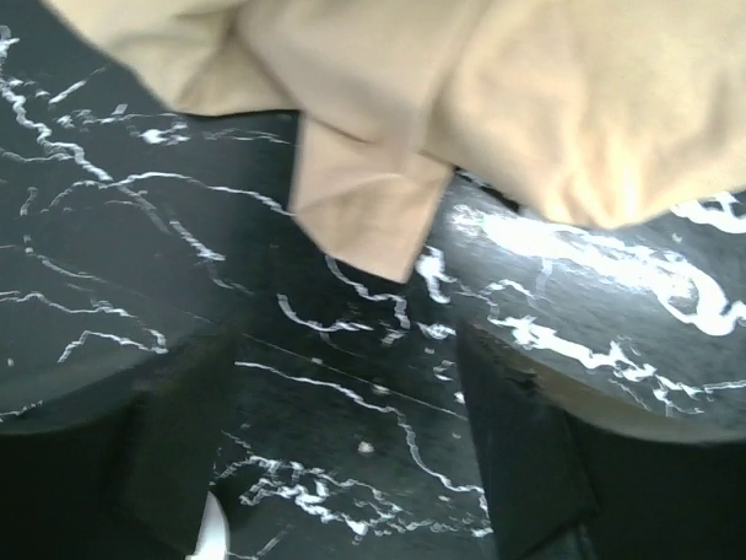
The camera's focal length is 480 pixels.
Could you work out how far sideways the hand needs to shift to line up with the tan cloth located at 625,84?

9.5 cm to the right

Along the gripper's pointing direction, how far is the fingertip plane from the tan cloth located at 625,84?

7.4 cm

